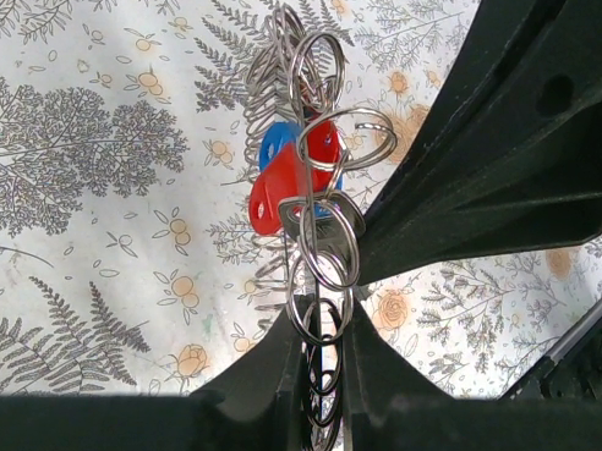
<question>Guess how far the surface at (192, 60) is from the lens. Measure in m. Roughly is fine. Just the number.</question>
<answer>0.33</answer>
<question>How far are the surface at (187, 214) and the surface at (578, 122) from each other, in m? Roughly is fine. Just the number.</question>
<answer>0.23</answer>
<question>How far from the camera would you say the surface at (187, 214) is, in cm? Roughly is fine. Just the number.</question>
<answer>30</answer>
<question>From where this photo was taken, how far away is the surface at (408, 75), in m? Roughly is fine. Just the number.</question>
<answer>0.42</answer>
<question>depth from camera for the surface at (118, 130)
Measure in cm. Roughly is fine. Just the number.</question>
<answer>30</answer>
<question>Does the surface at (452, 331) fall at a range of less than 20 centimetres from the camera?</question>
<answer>nope</answer>
